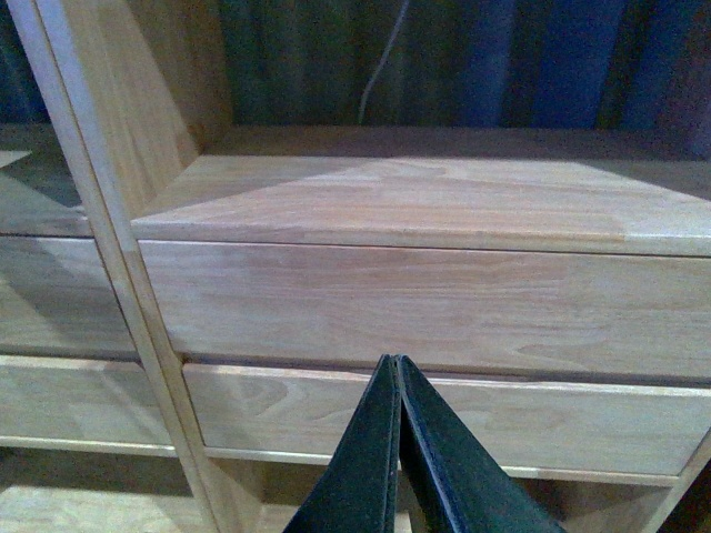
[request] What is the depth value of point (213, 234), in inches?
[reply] Around 14.9 inches.
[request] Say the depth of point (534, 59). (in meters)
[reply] Maybe 0.647 meters.
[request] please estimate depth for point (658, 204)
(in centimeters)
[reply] Around 40.1 centimeters.
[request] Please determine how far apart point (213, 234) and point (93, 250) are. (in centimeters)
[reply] That's roughly 11.9 centimeters.
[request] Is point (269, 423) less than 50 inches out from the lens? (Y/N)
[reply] Y
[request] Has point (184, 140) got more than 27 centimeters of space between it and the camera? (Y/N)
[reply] Y
